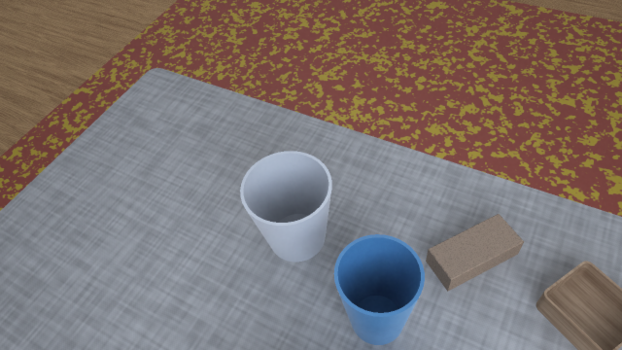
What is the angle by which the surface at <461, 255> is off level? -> roughly 0°
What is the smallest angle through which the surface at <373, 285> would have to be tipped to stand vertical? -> roughly 7°
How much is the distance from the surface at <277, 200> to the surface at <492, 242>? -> roughly 22 centimeters
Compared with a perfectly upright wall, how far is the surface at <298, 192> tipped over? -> roughly 8°
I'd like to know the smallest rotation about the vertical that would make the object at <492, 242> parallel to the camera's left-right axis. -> roughly 26°
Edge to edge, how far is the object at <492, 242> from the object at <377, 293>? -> roughly 5 centimeters
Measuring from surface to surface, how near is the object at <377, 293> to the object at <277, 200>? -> roughly 4 centimeters
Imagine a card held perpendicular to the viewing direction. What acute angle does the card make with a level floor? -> roughly 38°
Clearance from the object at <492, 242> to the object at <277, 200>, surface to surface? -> roughly 10 centimeters
